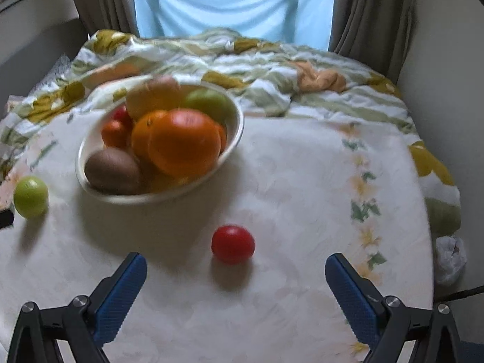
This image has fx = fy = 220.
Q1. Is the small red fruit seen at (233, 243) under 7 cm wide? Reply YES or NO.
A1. YES

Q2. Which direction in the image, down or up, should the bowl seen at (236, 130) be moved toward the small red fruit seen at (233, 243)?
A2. down

